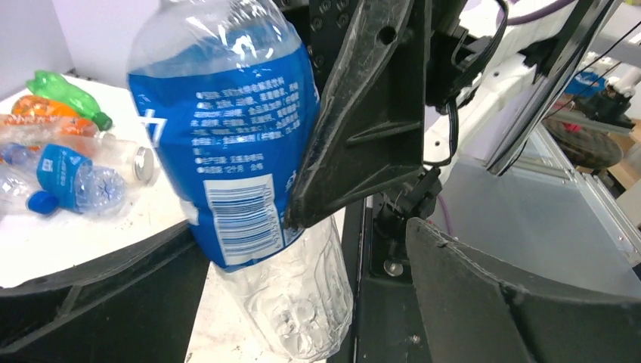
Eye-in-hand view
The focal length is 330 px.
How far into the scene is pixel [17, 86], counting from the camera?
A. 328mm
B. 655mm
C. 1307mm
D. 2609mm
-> B. 655mm
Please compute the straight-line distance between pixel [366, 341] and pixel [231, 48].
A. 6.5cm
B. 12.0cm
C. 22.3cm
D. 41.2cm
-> D. 41.2cm
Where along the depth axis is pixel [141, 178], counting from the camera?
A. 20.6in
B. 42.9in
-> A. 20.6in
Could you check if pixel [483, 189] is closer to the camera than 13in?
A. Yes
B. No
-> B. No
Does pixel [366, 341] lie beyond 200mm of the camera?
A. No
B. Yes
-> B. Yes
